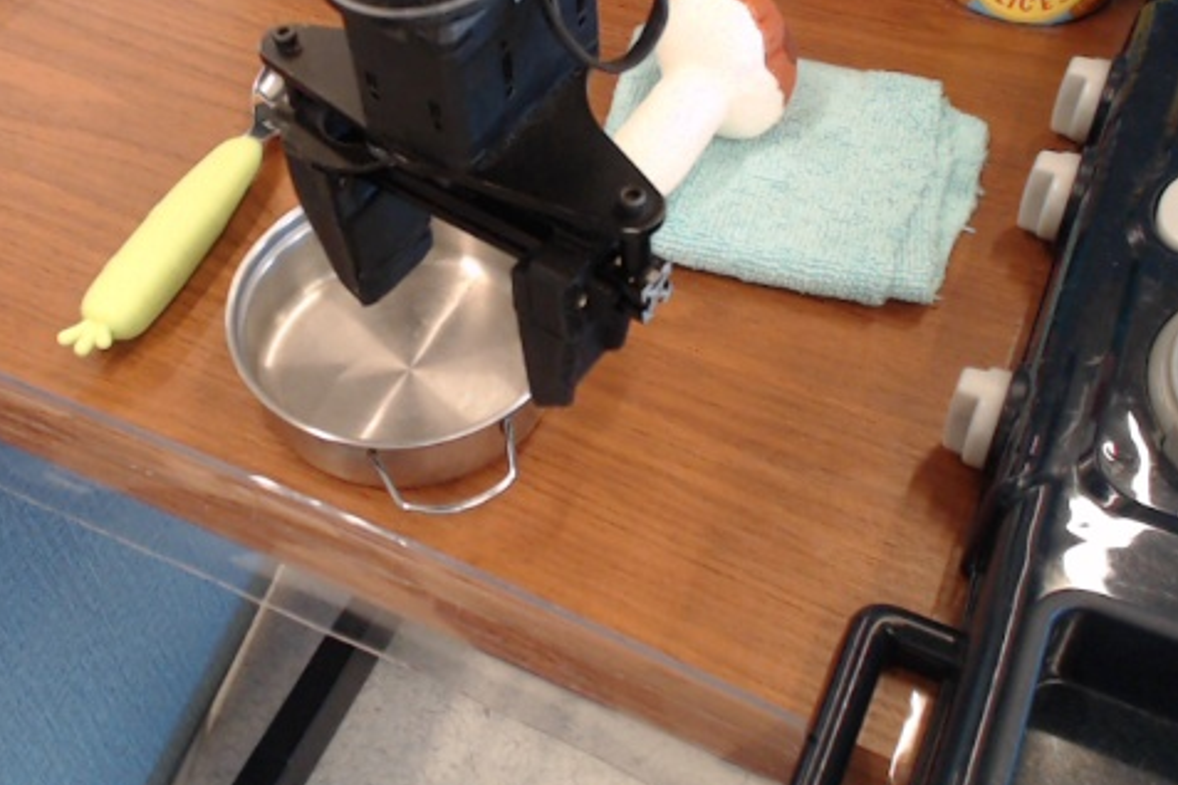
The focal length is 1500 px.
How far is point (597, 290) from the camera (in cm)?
30.1
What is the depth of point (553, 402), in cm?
32.8
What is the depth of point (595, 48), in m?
0.313
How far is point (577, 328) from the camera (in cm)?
30.1
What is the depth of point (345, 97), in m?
0.313
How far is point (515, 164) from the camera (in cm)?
29.4
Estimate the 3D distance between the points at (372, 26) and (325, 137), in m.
0.066
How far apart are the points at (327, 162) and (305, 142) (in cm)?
0.7
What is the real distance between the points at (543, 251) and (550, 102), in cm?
3.0
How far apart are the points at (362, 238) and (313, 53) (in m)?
0.046
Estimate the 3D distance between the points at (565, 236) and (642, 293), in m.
0.019
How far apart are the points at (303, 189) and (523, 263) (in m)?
0.062
